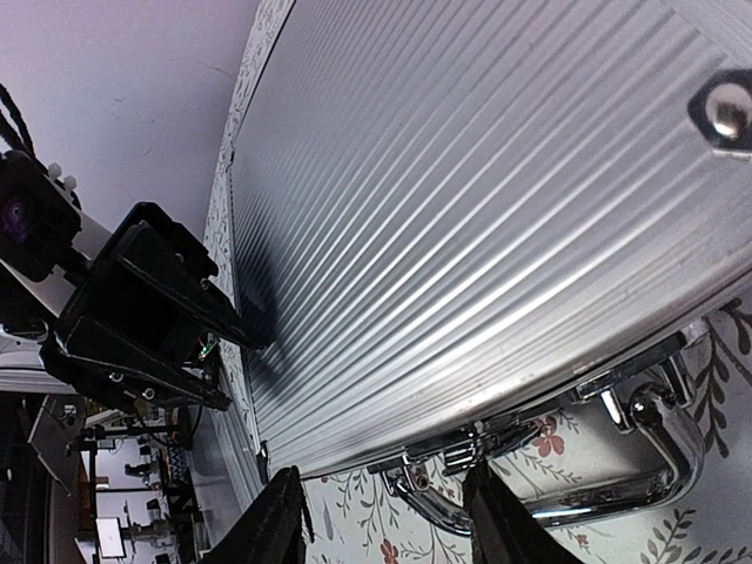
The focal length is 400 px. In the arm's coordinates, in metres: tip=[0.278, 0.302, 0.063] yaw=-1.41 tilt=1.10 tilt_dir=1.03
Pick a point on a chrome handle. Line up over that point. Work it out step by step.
Chrome handle: pixel (679, 444)
Spot straight below the gripper: (518, 445)
Error right in the image ≈ 0.061 m
Error up in the image ≈ 0.009 m
Image right, in the arm's axes = (cos(yaw), sin(yaw)) = (cos(-1.41), sin(-1.41)) = (0.160, -0.987)
Image up, in the arm's axes = (-sin(yaw), cos(yaw)) = (0.987, 0.160)
Move = error right × image right + error up × image up = 0.061 × (0.160, -0.987) + 0.009 × (0.987, 0.160) = (0.019, -0.059) m
Target = tip + move = (0.278, 0.302) + (0.019, -0.059) = (0.297, 0.243) m
Distance to move = √(0.019² + (-0.059)²) = 0.062 m
Lined up to begin with (within 0.02 m)? 0.062 ≥ 0.02, so no
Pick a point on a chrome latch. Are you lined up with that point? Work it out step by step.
Chrome latch: pixel (470, 452)
Spot straight below the gripper: (518, 445)
Error right in the image ≈ 0.017 m, ignoring height (the point only appears left of the landing spot because of the viewpoint)
Error up in the image ≈ 0.009 m
Image right, in the arm's axes = (cos(yaw), sin(yaw)) = (cos(-1.41), sin(-1.41)) = (0.160, -0.987)
Image up, in the arm's axes = (-sin(yaw), cos(yaw)) = (0.987, 0.160)
Move = error right × image right + error up × image up = 0.017 × (0.160, -0.987) + 0.009 × (0.987, 0.160) = (0.012, -0.015) m
Target = tip + move = (0.278, 0.302) + (0.012, -0.015) = (0.290, 0.287) m
Distance to move = √(0.012² + (-0.015)²) = 0.019 m
Lined up (within 0.02 m)? 0.019 < 0.02, so yes
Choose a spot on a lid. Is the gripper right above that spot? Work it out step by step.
Lid: pixel (470, 212)
Spot straight below the gripper: (518, 445)
Error right in the image ≈ 0.040 m, ignoring height (the point only appears left of the landing spot because of the viewpoint)
Error up in the image ≈ 0.058 m
Image right, in the arm's axes = (cos(yaw), sin(yaw)) = (cos(-1.41), sin(-1.41)) = (0.160, -0.987)
Image up, in the arm's axes = (-sin(yaw), cos(yaw)) = (0.987, 0.160)
Move = error right × image right + error up × image up = 0.040 × (0.160, -0.987) + 0.058 × (0.987, 0.160) = (0.064, -0.030) m
Target = tip + move = (0.278, 0.302) + (0.064, -0.030) = (0.342, 0.272) m
Distance to move = √(0.064² + (-0.030)²) = 0.071 m
Lined up (within 0.02 m)? 0.071 ≥ 0.02, so no
